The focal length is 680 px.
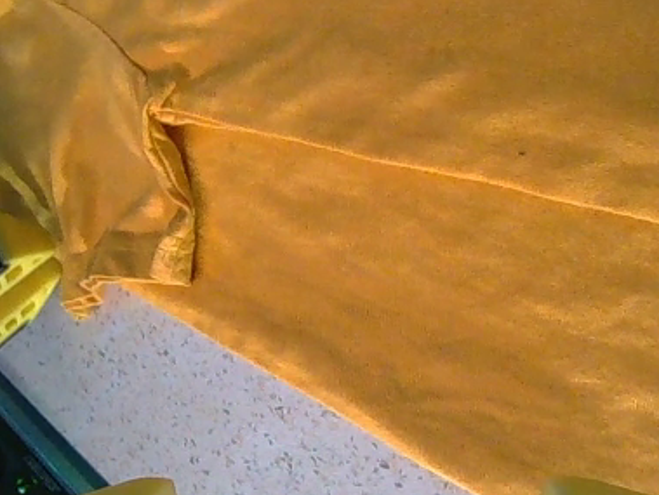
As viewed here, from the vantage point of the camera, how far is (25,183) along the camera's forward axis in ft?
1.20

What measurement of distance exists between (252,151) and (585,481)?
0.594 ft

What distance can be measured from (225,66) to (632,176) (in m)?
0.14

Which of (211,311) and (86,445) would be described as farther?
(86,445)

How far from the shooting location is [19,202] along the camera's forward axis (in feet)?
1.22

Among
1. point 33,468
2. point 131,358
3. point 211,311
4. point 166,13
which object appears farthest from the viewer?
point 33,468

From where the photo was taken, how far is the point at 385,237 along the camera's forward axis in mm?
210

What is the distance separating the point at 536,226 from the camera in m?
0.17

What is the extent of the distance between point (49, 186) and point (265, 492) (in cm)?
18.6

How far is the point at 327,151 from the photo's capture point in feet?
0.72

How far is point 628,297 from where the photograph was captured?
0.526 ft

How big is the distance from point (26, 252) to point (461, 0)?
240mm

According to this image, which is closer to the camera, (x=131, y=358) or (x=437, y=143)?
(x=437, y=143)

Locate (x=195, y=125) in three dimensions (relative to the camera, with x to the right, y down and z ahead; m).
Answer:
(-0.051, -0.047, 0.263)

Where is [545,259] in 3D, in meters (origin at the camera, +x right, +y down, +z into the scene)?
(0.056, 0.003, 0.174)

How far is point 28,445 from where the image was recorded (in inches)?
18.89

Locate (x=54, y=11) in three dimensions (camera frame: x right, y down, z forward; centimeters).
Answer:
(-12.4, -10.7, 31.1)

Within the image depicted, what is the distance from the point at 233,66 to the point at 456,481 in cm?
15.3

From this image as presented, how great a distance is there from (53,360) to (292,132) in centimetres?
28.2

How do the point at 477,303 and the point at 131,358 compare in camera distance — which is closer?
the point at 477,303

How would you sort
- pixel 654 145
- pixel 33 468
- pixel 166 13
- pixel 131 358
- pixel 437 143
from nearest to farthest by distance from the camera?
pixel 654 145 → pixel 437 143 → pixel 166 13 → pixel 131 358 → pixel 33 468

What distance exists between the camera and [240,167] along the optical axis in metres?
0.25

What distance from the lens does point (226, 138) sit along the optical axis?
0.825 ft
